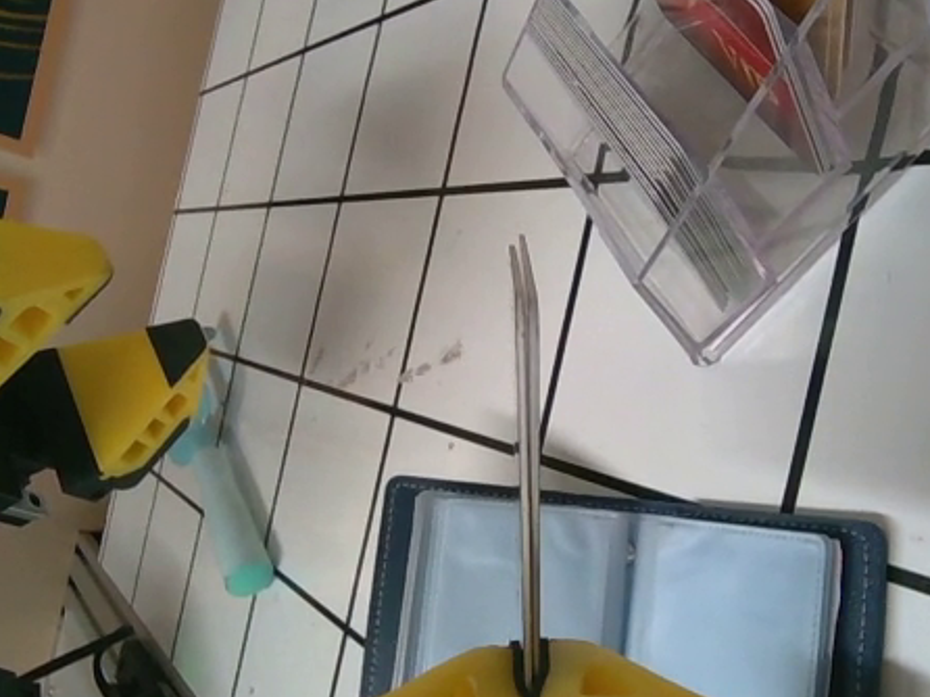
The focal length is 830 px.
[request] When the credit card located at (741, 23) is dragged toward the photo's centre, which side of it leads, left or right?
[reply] left
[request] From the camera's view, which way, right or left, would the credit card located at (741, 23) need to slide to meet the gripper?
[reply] left
